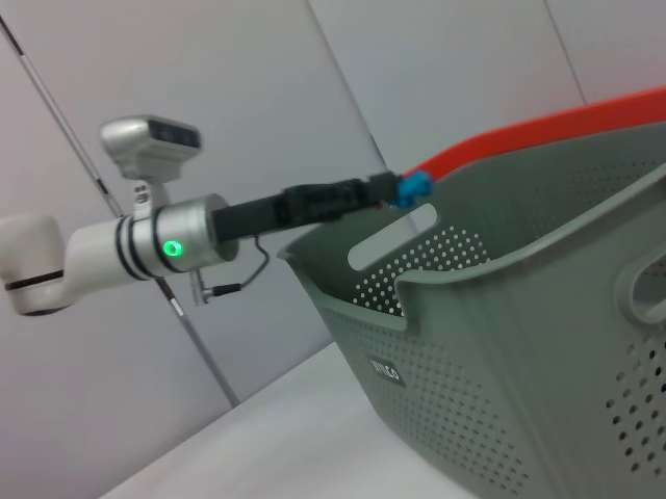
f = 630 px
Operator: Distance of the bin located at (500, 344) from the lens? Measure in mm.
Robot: 321 mm
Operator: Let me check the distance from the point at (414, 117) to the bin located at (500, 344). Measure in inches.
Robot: 21.4 in
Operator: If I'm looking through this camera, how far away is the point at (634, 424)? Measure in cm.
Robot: 33.9 cm
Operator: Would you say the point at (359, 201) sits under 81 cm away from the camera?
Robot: yep
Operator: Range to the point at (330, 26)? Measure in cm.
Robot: 87.0 cm
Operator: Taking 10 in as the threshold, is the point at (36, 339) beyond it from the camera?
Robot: yep
